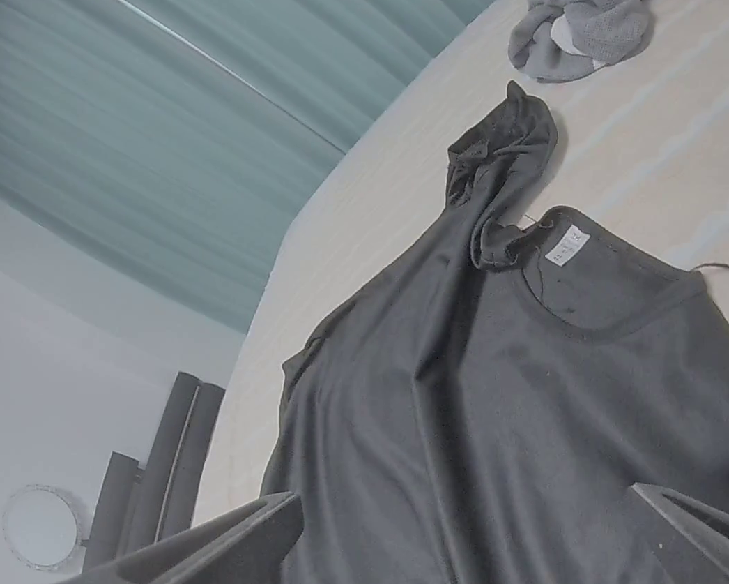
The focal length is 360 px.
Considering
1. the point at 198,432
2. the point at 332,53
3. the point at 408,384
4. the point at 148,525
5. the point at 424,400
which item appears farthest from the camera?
the point at 198,432

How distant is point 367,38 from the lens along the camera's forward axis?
134.6cm

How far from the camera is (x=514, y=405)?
20.3cm

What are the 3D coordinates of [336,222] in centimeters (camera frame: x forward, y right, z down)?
(86.4, -6.7, -16.2)

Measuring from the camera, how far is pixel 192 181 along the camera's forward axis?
6.219 ft

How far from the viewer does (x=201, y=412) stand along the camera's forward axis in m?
2.280

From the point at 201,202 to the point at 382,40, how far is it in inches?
49.95

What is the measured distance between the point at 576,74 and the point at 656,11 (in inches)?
5.19

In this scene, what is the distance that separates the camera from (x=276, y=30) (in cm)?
135.4

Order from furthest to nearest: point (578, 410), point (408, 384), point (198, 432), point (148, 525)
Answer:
point (198, 432)
point (148, 525)
point (408, 384)
point (578, 410)

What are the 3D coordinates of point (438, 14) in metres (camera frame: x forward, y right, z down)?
(1.236, 0.235, -1.121)

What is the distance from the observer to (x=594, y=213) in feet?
0.723

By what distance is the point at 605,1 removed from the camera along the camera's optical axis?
251 mm

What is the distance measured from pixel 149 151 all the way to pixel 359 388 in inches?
78.45

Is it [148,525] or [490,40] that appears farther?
[148,525]

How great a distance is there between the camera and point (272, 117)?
1627mm

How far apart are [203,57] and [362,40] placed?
0.708 m

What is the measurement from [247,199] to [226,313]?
1.007 m

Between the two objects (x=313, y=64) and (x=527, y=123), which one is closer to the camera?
(x=527, y=123)

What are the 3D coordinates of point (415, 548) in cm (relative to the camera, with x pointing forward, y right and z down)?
(21.1, 2.7, 17.4)

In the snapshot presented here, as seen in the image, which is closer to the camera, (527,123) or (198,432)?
(527,123)

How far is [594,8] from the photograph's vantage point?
0.866ft

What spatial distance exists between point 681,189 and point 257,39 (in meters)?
1.714
